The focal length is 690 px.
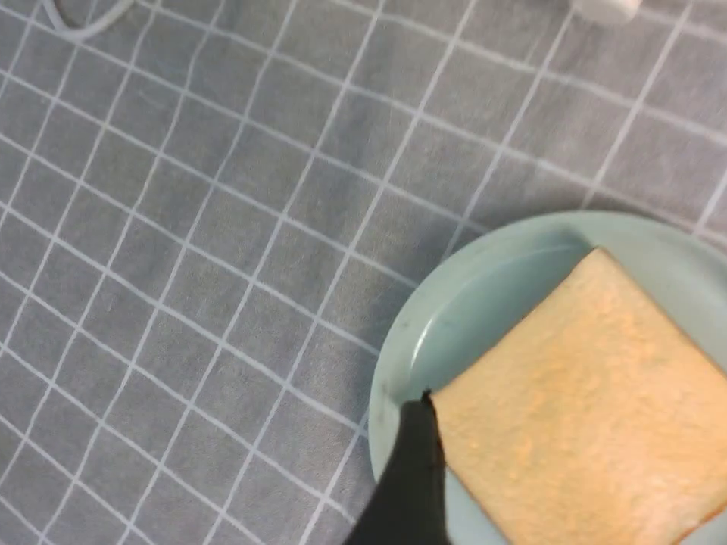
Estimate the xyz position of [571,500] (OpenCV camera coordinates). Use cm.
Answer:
(8.5, 9.4, 28.2)

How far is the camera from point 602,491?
27.8 cm

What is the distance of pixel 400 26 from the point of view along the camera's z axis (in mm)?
366

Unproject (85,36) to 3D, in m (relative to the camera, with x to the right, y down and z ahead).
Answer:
(-0.180, -0.153, 0.449)

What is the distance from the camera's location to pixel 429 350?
33.7 centimetres

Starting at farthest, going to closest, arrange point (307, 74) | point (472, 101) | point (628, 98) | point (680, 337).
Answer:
1. point (307, 74)
2. point (472, 101)
3. point (628, 98)
4. point (680, 337)

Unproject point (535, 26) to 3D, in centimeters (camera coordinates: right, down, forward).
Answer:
(8.4, -12.0, 34.0)

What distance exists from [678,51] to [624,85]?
1.04 inches

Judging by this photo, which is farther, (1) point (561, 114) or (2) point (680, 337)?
(1) point (561, 114)

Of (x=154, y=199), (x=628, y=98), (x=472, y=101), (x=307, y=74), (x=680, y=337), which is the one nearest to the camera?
(x=680, y=337)

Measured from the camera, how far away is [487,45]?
1.143ft

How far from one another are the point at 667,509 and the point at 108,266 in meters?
0.332

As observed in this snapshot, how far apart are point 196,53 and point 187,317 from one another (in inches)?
6.25

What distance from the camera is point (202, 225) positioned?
40.1 centimetres

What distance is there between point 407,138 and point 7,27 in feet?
1.034

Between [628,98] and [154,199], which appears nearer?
[628,98]

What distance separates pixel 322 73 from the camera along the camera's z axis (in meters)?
0.382

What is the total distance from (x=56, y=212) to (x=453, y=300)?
273 mm

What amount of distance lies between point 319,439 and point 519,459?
112 mm

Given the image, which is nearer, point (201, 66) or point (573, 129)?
point (573, 129)

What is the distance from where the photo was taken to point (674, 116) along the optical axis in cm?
31.4

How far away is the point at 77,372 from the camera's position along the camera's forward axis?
16.73 inches

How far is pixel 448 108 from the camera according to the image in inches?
13.91
